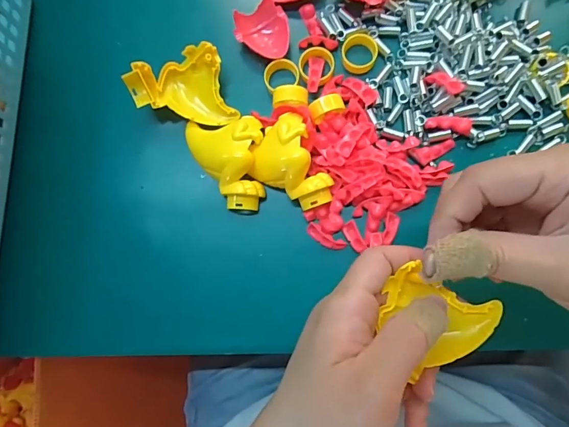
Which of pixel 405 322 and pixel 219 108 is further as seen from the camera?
pixel 219 108

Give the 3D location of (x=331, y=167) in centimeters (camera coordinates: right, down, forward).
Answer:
(3.3, -3.3, 28.9)

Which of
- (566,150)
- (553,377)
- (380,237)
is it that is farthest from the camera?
(553,377)

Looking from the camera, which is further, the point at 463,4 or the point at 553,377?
the point at 553,377

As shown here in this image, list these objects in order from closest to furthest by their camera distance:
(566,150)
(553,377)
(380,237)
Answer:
(566,150)
(380,237)
(553,377)

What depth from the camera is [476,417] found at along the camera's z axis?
14.38 inches

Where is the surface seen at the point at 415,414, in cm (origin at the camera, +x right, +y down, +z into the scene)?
(6.5, 10.0, 20.4)

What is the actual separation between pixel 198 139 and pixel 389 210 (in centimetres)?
14.7

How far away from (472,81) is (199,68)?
0.643 ft

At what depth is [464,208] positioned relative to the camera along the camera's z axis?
0.184m

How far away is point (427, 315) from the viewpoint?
18.8 cm

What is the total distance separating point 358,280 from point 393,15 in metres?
0.209

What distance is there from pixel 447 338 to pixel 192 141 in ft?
0.694

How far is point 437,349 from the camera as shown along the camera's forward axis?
0.212 m

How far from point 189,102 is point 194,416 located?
1.142 ft

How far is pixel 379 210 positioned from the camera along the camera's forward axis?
284 millimetres

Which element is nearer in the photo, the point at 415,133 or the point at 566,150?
the point at 566,150

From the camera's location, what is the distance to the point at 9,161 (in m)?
0.310

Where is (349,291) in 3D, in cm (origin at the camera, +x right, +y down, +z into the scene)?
(3.2, 3.8, 20.1)

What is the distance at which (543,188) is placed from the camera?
0.169 meters

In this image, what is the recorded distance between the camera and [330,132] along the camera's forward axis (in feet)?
0.959

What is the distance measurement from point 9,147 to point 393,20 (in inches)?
11.86

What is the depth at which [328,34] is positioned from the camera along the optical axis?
306 millimetres
